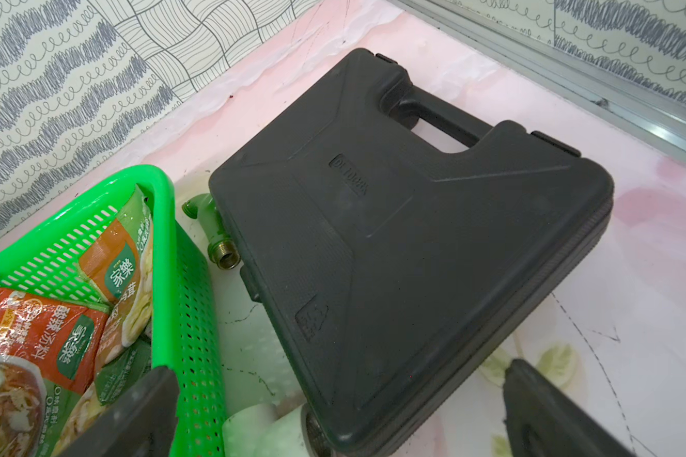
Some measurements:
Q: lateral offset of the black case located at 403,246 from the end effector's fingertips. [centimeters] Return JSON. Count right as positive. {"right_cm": 3.7}
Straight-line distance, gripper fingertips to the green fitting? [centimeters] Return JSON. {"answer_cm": 29.9}
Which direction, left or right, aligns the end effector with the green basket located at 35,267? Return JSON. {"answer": "left"}
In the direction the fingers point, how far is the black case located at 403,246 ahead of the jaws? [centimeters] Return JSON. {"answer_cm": 9.5}
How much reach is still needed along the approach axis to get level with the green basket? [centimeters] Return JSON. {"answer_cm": 18.4}
